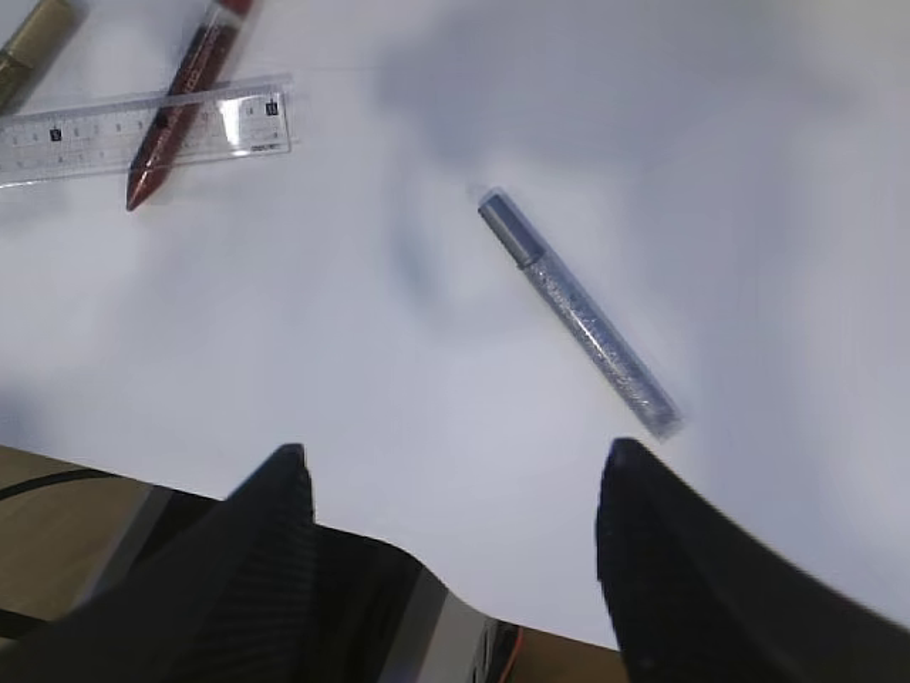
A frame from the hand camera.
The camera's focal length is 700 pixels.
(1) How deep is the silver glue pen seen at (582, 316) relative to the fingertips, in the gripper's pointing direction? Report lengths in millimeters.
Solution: The silver glue pen seen at (582, 316) is 170 millimeters ahead.
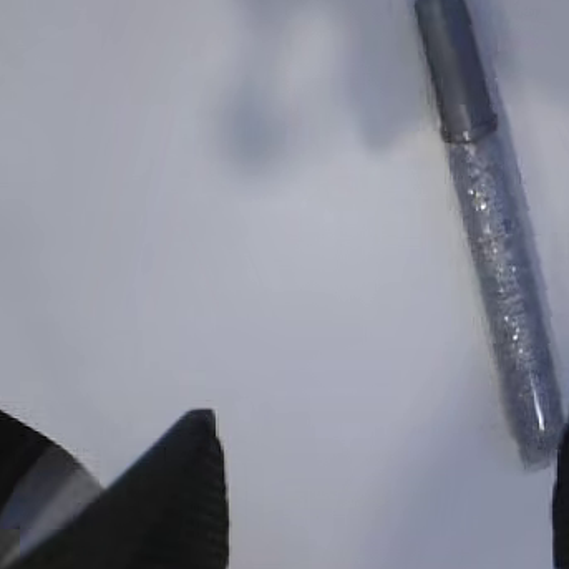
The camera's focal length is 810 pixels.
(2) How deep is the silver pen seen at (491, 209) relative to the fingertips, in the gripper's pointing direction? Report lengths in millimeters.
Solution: The silver pen seen at (491, 209) is 83 millimeters ahead.
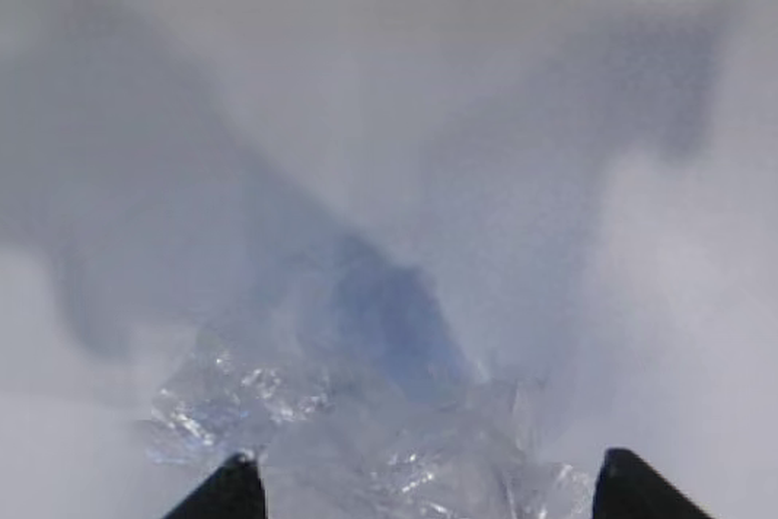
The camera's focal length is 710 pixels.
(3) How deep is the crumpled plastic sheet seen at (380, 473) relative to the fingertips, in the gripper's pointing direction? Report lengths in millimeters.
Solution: The crumpled plastic sheet seen at (380, 473) is 37 millimeters ahead.
